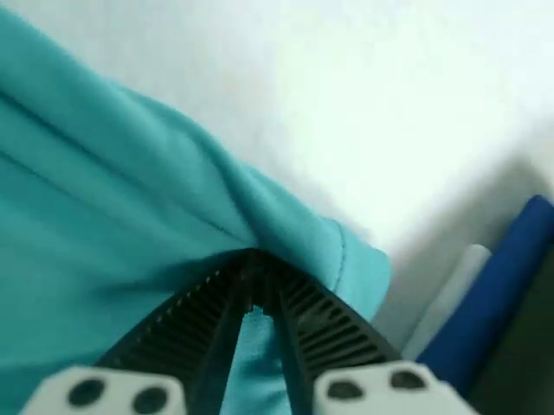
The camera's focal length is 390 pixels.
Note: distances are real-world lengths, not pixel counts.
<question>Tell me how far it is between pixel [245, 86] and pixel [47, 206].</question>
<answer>About 6.3 cm</answer>
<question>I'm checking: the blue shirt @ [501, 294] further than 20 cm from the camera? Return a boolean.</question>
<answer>False</answer>
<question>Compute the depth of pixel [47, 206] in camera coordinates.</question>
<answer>About 10.6 cm</answer>
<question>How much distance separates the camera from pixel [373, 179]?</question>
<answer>About 12.5 cm</answer>
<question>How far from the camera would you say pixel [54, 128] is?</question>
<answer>About 10.3 cm</answer>
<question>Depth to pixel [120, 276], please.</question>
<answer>About 11.4 cm</answer>
